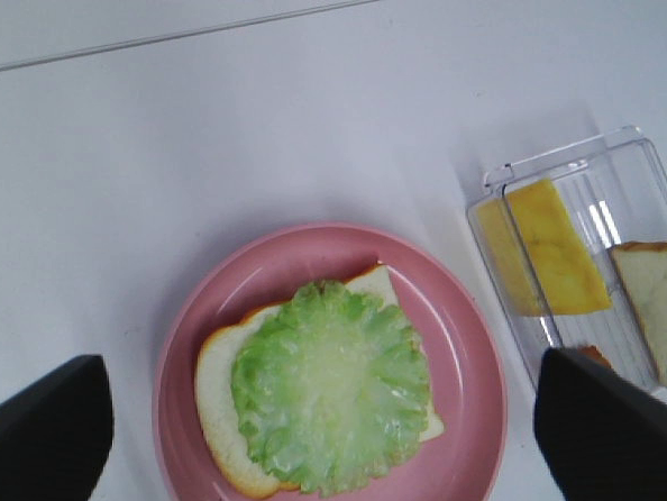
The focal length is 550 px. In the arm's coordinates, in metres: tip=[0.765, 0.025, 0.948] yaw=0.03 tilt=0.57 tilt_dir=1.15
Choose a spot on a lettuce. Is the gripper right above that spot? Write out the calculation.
Lettuce: at (331, 384)
Going straight down, the gripper lands at: (220, 350)
Gap right in the picture ≈ 0.063 m
Gap up in the picture ≈ -0.019 m
Picture right, in the arm's axes = (cos(yaw), sin(yaw)) = (cos(0.03), sin(0.03)) = (1.000, 0.030)
Picture up, in the arm's axes = (-sin(yaw), cos(yaw)) = (-0.030, 1.000)
Move = gap right × picture right + gap up × picture up = 0.063 × (1.000, 0.030) + (-0.019) × (-0.030, 1.000) = (0.064, -0.017) m
Target = tip + move = (0.765, 0.025) + (0.064, -0.017) = (0.829, 0.008) m
Length of the move = √(0.064² + (-0.017)²) = 0.066 m
Lined up (within 0.02 m)? 0.066 ≥ 0.02, so no
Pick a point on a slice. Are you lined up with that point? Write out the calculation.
Slice: at (651, 269)
Going straight down, the gripper lands at: (220, 350)
Gap right in the picture ≈ 0.297 m
Gap up in the picture ≈ 0.058 m
Picture right, in the arm's axes = (cos(yaw), sin(yaw)) = (cos(0.03), sin(0.03)) = (1.000, 0.030)
Picture up, in the arm's axes = (-sin(yaw), cos(yaw)) = (-0.030, 1.000)
Move = gap right × picture right + gap up × picture up = 0.297 × (1.000, 0.030) + 0.058 × (-0.030, 1.000) = (0.295, 0.067) m
Target = tip + move = (0.765, 0.025) + (0.295, 0.067) = (1.060, 0.092) m
Length of the move = √(0.295² + 0.067²) = 0.303 m
Lined up (within 0.02 m)? 0.303 ≥ 0.02, so no
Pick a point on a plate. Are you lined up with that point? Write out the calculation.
Plate: at (431, 497)
Going straight down, the gripper lands at: (220, 350)
Gap right in the picture ≈ 0.133 m
Gap up in the picture ≈ -0.087 m
Picture right, in the arm's axes = (cos(yaw), sin(yaw)) = (cos(0.03), sin(0.03)) = (1.000, 0.030)
Picture up, in the arm's axes = (-sin(yaw), cos(yaw)) = (-0.030, 1.000)
Move = gap right × picture right + gap up × picture up = 0.133 × (1.000, 0.030) + (-0.087) × (-0.030, 1.000) = (0.136, -0.083) m
Target = tip + move = (0.765, 0.025) + (0.136, -0.083) = (0.901, -0.058) m
Length of the move = √(0.136² + (-0.083)²) = 0.159 m
Lined up (within 0.02 m)? 0.159 ≥ 0.02, so no
